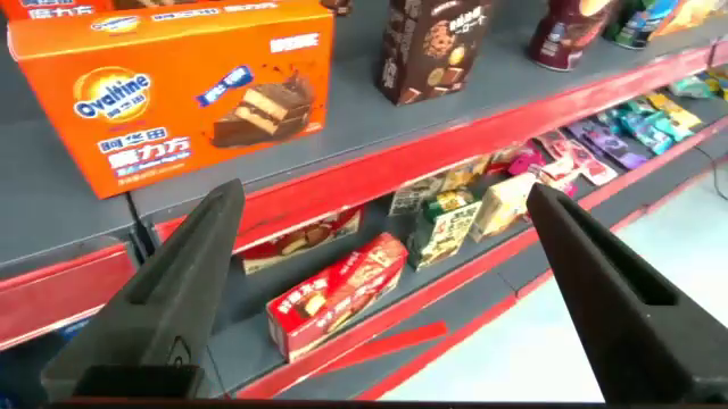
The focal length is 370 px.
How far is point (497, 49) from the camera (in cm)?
45.0
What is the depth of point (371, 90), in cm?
36.0
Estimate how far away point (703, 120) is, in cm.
97.8
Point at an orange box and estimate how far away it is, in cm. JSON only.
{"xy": [170, 91], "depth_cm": 21.9}
